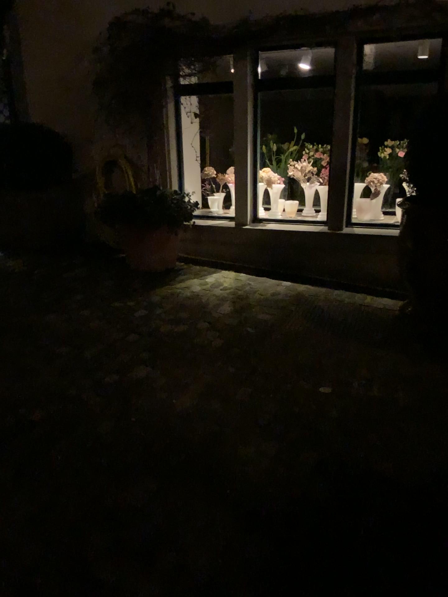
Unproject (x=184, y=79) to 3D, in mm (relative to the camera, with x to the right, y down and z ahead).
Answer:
(-303, -1668, 3887)

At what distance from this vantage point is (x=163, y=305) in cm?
349

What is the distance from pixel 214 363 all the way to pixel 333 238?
1.85 meters

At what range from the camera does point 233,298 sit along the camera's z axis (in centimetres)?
366

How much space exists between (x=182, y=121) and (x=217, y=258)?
1.20 meters

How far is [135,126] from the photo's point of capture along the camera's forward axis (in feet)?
14.0

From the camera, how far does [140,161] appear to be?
4.53 m

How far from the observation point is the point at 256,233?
4297 mm

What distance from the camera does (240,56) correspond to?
3.91 metres

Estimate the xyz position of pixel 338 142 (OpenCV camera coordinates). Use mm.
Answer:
(897, -1166, 3859)

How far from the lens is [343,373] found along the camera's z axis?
105 inches

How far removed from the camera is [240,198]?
4.32m

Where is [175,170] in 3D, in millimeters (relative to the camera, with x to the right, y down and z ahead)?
(-434, -1101, 4484)

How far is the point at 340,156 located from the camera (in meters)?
3.88
